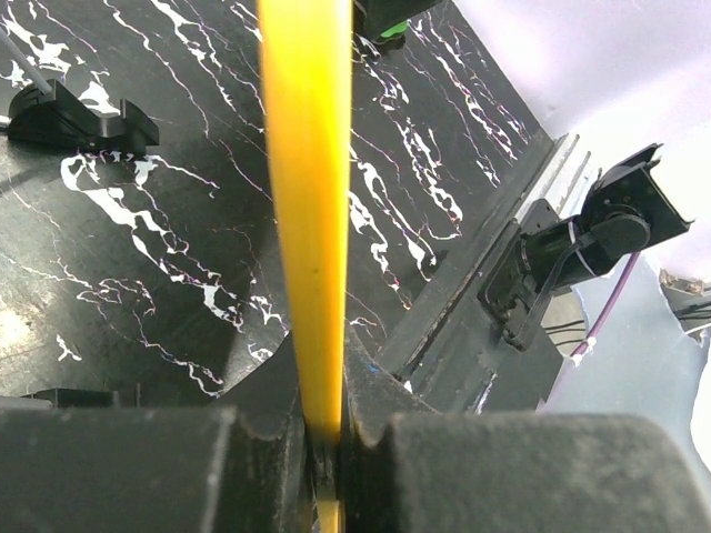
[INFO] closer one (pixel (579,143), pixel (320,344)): Pixel (320,344)
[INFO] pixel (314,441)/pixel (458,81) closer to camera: Pixel (314,441)
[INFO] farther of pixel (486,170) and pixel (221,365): Pixel (486,170)
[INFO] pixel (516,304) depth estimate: 456 mm
